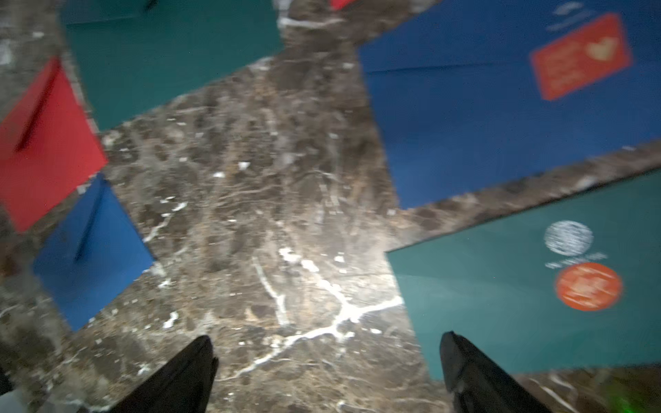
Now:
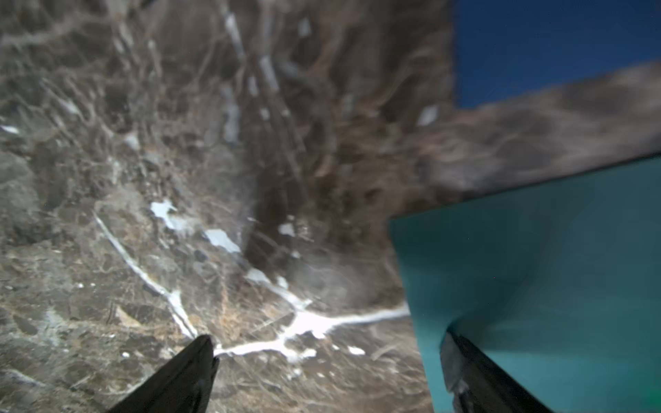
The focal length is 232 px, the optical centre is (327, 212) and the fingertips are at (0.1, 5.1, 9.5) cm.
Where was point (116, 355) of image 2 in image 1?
[235, 344]
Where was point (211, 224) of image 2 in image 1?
[305, 257]
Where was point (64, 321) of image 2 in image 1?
[214, 319]
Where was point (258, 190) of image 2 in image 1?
[327, 241]
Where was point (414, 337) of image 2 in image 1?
[406, 320]
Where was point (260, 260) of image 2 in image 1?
[326, 275]
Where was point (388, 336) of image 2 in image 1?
[392, 319]
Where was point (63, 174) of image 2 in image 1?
[245, 237]
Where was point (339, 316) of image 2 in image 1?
[365, 307]
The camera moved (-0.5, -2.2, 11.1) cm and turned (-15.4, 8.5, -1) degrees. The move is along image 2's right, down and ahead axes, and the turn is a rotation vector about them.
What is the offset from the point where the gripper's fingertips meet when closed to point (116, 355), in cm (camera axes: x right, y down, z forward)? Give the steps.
Match in image 1: (235, 344)
Lens distortion: small
Without the rotation = (235, 344) rotated by (15.4, -8.5, 1) degrees = (203, 275)
Disparity in x = 203 - 116 = 87 px
Pixels from centre = 203 - 327 = -124 px
Depth = (focal length * move right - pixels from centre * move ahead) / disparity = (232 * (-0.5) - (-124) * 11.1) / 87 = (-116 - (-1376.4)) / 87 = 1260.4 / 87 = 14.5 cm
Right of the camera: about -13.3 cm
Down from the camera: about 8.3 cm
Offset = (right, down, depth) - fingertips = (-13.3, 8.3, 14.5) - (0.1, 5.1, 9.5) = (-13.4, 3.2, 5.0) cm
Between the fingers? no
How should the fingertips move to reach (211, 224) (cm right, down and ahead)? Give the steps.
Match in image 1: (305, 257)
Lens distortion: small
Without the rotation = (305, 257) rotated by (15.4, -8.5, 1) degrees = (270, 194)
Disparity in x = 270 - 211 = 59 px
Pixels from centre = 270 - 327 = -57 px
Depth = (focal length * move right - pixels from centre * move ahead) / disparity = (232 * (-0.5) - (-57) * 11.1) / 59 = (-116 - (-632.7)) / 59 = 516.7 / 59 = 8.8 cm
Right of the camera = (x - centre x) * depth / focal length = (211 - 327) * 8.8 / 232 = -4.4 cm
Down from the camera = (y - centre y) * depth / focal length = (224 - 212) * 8.8 / 232 = 0.5 cm
Offset = (right, down, depth) - fingertips = (-4.4, 0.5, 8.8) - (0.1, 5.1, 9.5) = (-4.5, -4.6, -0.7) cm
Between the fingers? no
